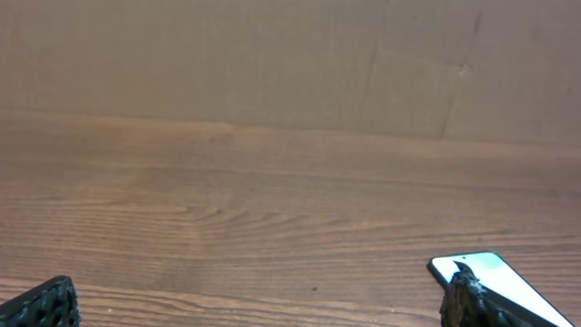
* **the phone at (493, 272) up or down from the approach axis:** Down.
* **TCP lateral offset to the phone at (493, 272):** Right by 22.8 cm.
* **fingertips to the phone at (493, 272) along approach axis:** 18.1 cm.
